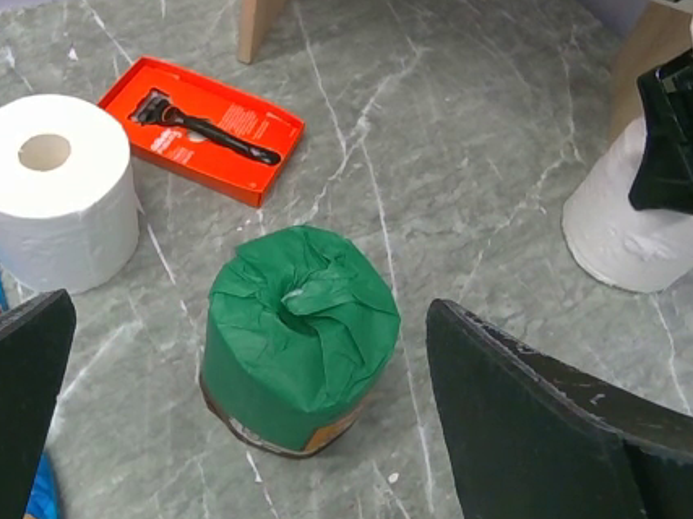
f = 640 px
(1) To tow the orange tray @ 202,130 toward the nearer side edge of the picture, do you pull it right?
(a) no (b) yes
Solution: a
(2) If someone accidentally deleted half the image and the part of the orange tray @ 202,130 vanished, which half went, right or left?
(a) left (b) right
Solution: a
